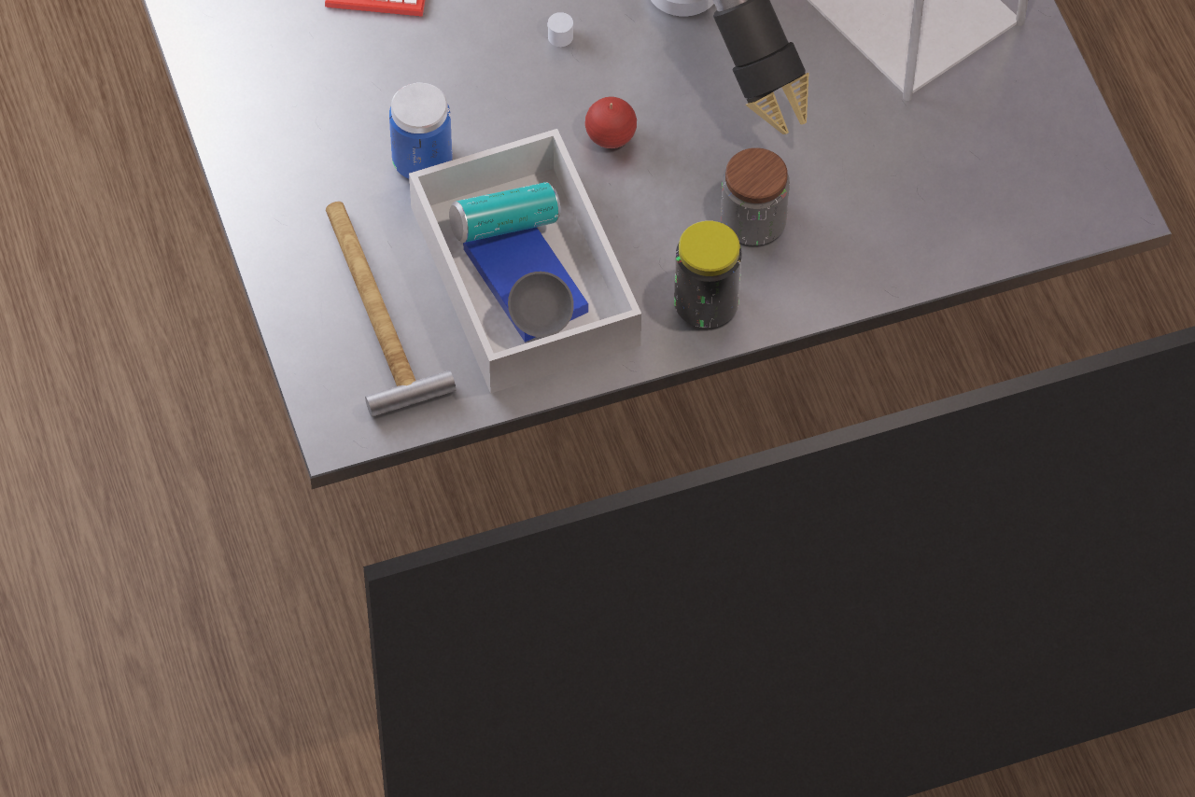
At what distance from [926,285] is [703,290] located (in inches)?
12.12

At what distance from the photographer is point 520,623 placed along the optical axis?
15.279 feet

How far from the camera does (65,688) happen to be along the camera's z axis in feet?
18.139

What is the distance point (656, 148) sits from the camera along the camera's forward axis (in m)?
5.127

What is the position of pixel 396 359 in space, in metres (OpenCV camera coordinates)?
(-0.250, -0.048, 4.925)

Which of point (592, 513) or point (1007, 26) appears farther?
point (1007, 26)

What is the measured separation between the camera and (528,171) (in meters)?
5.091

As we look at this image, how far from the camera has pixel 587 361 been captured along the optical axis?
495.1cm

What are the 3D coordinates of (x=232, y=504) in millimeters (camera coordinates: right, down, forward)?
(-523, 152, 5686)

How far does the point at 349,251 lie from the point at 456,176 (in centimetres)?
16.7

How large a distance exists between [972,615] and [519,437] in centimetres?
94.7

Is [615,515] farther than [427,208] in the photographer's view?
No

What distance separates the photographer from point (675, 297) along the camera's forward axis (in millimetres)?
4972

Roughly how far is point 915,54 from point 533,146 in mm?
505

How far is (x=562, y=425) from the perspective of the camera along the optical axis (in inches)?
226.74

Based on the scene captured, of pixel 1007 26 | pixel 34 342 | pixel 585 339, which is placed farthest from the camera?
pixel 34 342

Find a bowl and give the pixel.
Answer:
(541, 303)

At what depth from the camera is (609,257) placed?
194.79 inches
